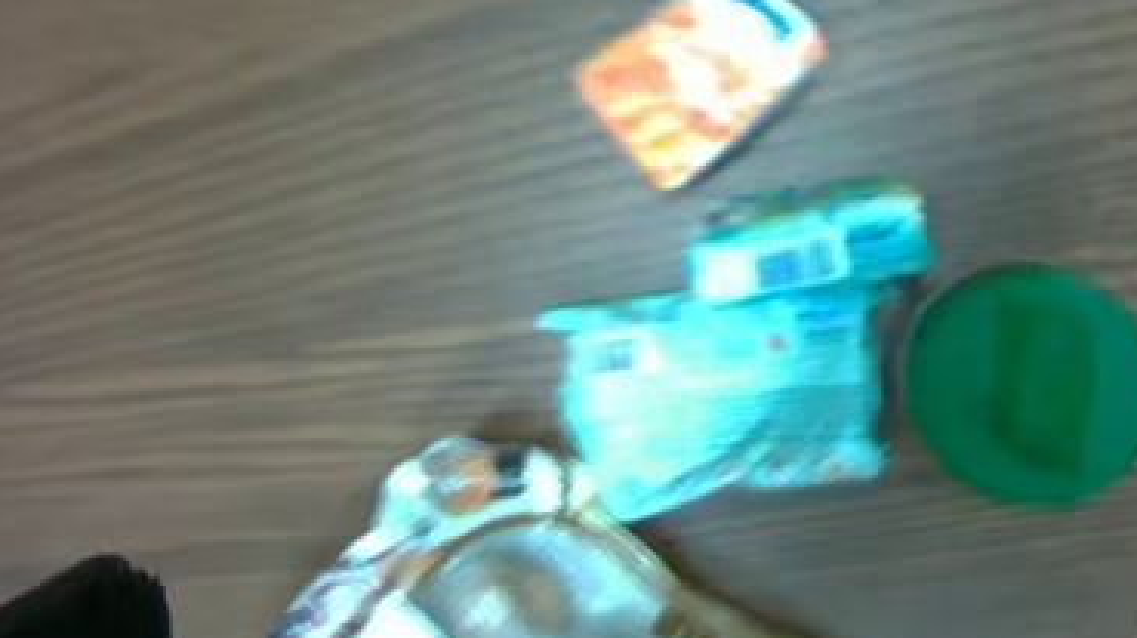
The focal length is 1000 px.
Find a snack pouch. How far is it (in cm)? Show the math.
Position in the image: (719, 396)
Opposite edges: (566, 419), (877, 373)
Apparent size = √((877 − 566)² + (419 − 373)²) = 314 px
Real size ≈ 11.0 cm
Distance = focal length × real size ÷ apparent size = 1000 × 11.0 ÷ 314 = 35.0 cm
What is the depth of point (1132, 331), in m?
0.27
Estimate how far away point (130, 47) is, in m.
0.39
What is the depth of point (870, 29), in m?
0.36
